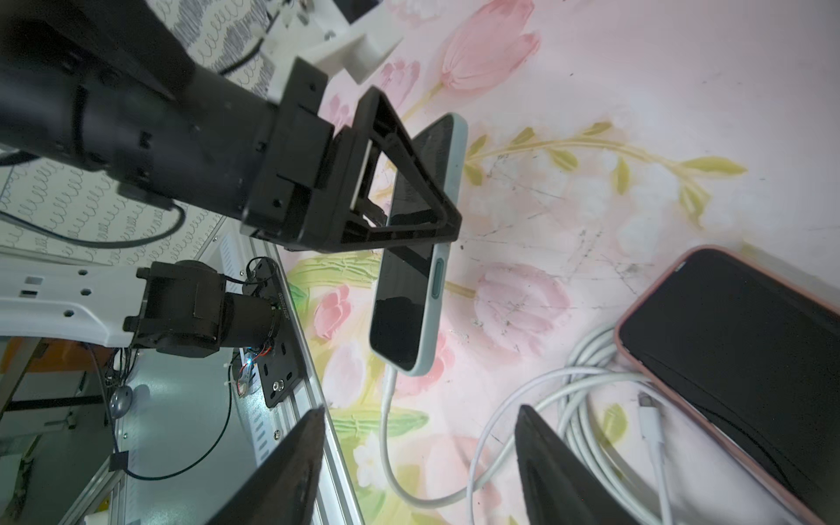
how much do i slide the jaws over and up or down so they're lined up on the pink-cased phone near (757,469)
Measure in m.
=> 0.15 metres right; 0.05 metres down
